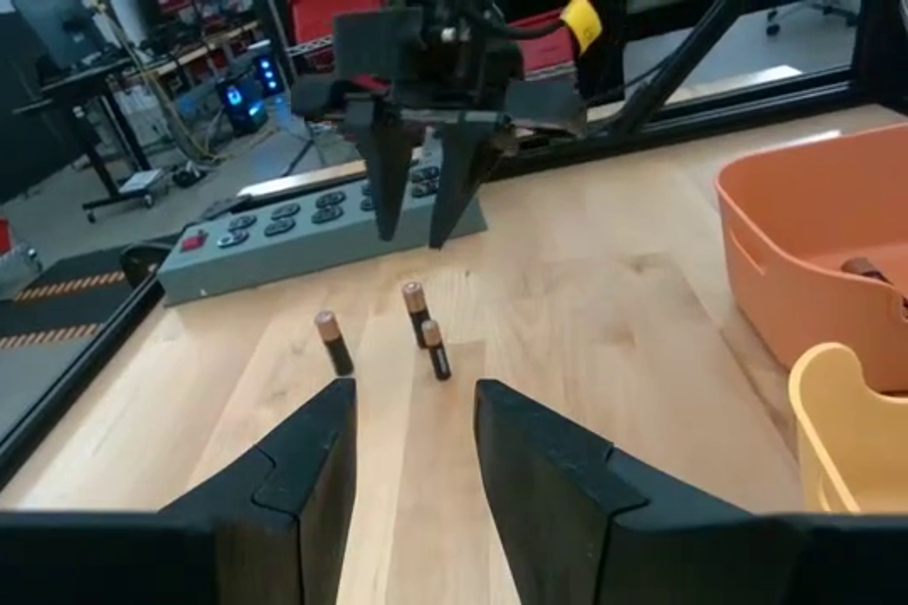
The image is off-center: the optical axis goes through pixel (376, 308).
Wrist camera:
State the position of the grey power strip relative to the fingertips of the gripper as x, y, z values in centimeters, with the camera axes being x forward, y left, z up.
(42.9, 7.5, 9.2)

